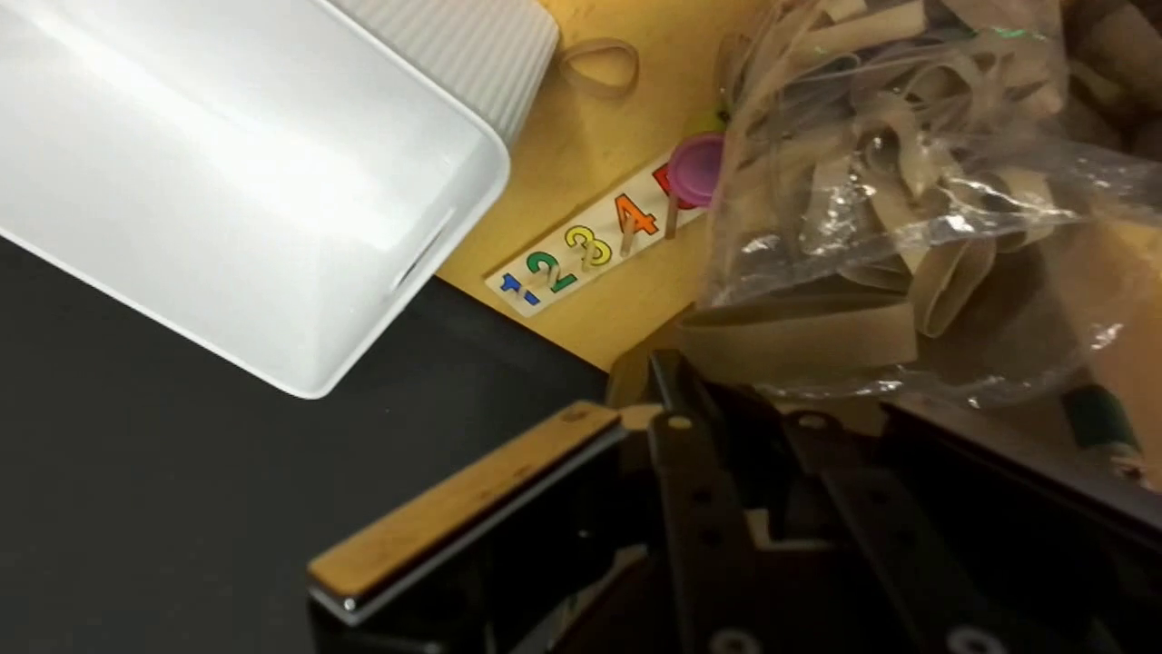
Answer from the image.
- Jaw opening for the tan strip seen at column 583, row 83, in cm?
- around 5.1 cm
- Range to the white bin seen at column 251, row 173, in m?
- around 0.532 m
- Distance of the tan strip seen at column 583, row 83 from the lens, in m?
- around 0.435 m
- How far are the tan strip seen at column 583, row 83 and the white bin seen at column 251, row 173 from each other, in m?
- around 0.283 m
